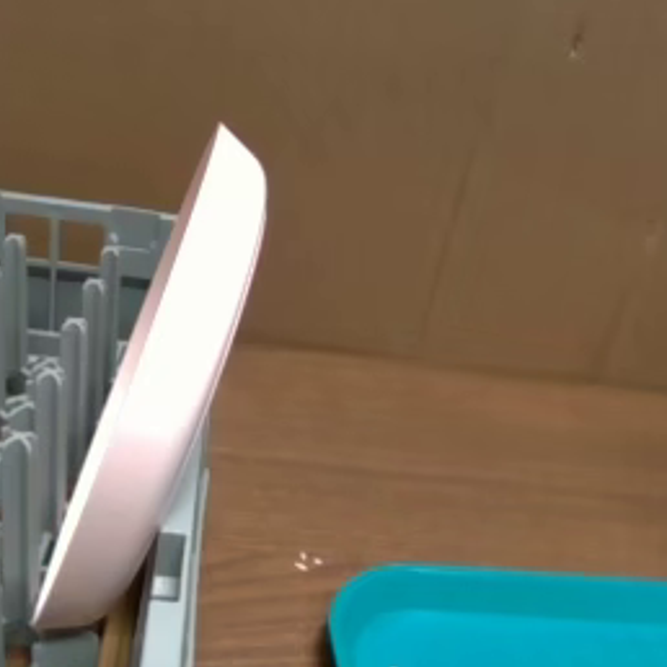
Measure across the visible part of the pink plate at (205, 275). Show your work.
True size ≈ 15.1 cm
Opposite edges: (72, 626), (252, 155)
Size in the image = √((252 - 72)² + (626 - 155)²) = 504 px
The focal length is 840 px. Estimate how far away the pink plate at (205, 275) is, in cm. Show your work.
Distance = focal length · true size / size in the image = 840 · 15.1 / 504 = 25.2 cm
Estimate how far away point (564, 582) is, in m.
0.387
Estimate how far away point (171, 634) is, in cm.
20.0
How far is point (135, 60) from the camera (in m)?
0.518
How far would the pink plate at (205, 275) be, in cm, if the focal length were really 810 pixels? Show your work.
Distance = focal length · true size / size in the image = 810 · 15.1 / 504 = 24.3 cm
